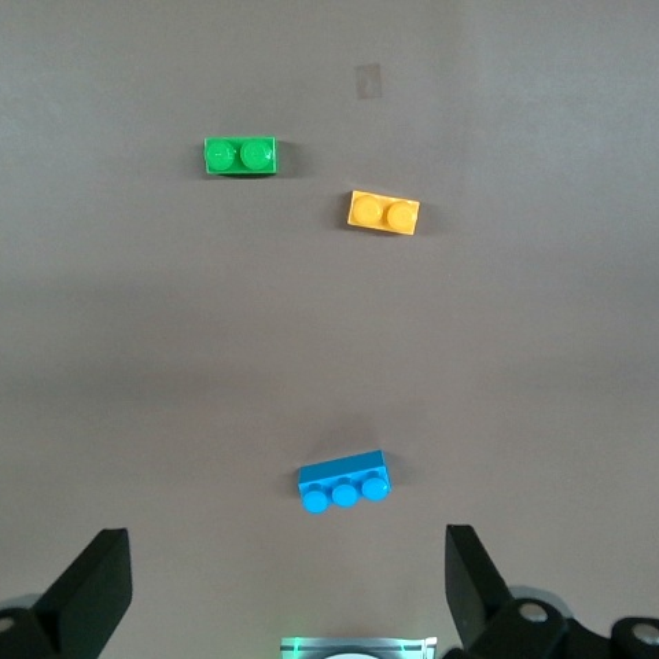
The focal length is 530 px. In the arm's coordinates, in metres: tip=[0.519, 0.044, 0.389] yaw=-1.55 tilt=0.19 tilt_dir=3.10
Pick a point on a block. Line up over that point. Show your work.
Block: at (339, 481)
Where the gripper would land: (318, 290)
Offset right in the image ~ 0.019 m
Offset up in the image ~ -0.194 m
Image right, in the arm's axes = (cos(yaw), sin(yaw)) = (cos(-1.55), sin(-1.55)) = (0.021, -1.000)
Image up, in the arm's axes = (-sin(yaw), cos(yaw)) = (1.000, 0.021)
Move = offset right * image right + offset up * image up = 0.019 * (0.021, -1.000) + (-0.194) * (1.000, 0.021) = (-0.194, -0.023) m
Goal = tip + move = (0.519, 0.044) + (-0.194, -0.023) = (0.325, 0.021) m
Distance to move = sqrt((-0.194)**2 + (-0.023)**2) = 0.195 m
Lined up already (within 0.02 m)? 0.195 >= 0.02, so no
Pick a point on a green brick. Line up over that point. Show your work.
Green brick: at (247, 154)
Where the gripper would land: (318, 290)
Offset right in the image ~ -0.057 m
Offset up in the image ~ 0.131 m
Image right, in the arm's axes = (cos(yaw), sin(yaw)) = (cos(-1.55), sin(-1.55)) = (0.021, -1.000)
Image up, in the arm's axes = (-sin(yaw), cos(yaw)) = (1.000, 0.021)
Move = offset right * image right + offset up * image up = -0.057 * (0.021, -1.000) + 0.131 * (1.000, 0.021) = (0.130, 0.060) m
Goal = tip + move = (0.519, 0.044) + (0.130, 0.060) = (0.649, 0.104) m
Distance to move = sqrt(0.130**2 + 0.060**2) = 0.143 m
Lined up already (within 0.02 m)? 0.143 >= 0.02, so no
